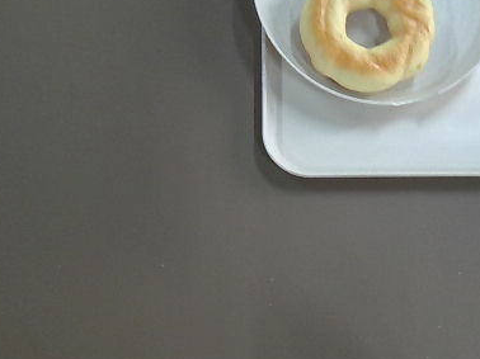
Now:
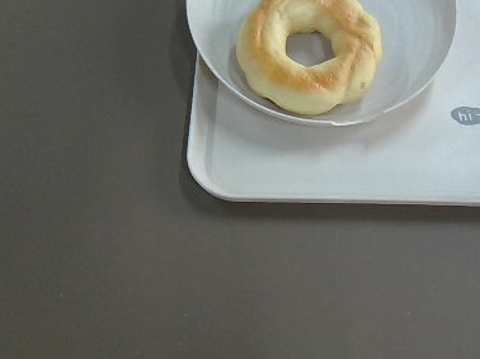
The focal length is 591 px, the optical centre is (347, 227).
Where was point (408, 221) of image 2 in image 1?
[458, 191]
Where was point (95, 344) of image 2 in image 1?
[200, 307]
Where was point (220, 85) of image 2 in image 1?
[284, 64]
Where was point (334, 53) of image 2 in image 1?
[391, 33]
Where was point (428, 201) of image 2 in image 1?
[477, 174]
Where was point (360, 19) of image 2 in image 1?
[416, 1]
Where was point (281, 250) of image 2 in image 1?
[349, 220]
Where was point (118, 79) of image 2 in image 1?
[189, 58]
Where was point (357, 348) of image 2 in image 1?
[418, 304]
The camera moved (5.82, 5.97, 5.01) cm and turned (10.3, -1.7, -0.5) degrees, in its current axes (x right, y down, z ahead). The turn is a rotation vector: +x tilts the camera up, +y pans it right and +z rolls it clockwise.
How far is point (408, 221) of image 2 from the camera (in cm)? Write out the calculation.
Same point in image 1: (458, 191)
Lens distortion: small
Without the rotation = (458, 191) rotated by (-10.3, 1.7, 0.5) degrees = (477, 299)
Disparity in y = 299 - 221 = 78 px
Pixels from centre = 299 - 227 = 72 px
Depth = (focal length · move down - pixels from centre · move ahead) / disparity = (591 · 5.97 - 72 · 5.01) / 78 = (3528.27 - 360.72) / 78 = 3167.55 / 78 = 40.6 cm
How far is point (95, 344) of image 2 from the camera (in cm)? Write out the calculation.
Same point in image 1: (200, 307)
Lens distortion: small
Without the rotation = (200, 307) rotated by (-10.3, 1.7, 0.5) degrees = (212, 417)
Disparity in x = 212 - 95 = 117 px
Pixels from centre = 212 - 347 = -135 px
Depth = (focal length · move right - pixels from centre · move ahead) / disparity = (591 · 5.82 - (-135) · 5.01) / 117 = (3439.62 - (-676.35)) / 117 = 4115.97 / 117 = 35.2 cm
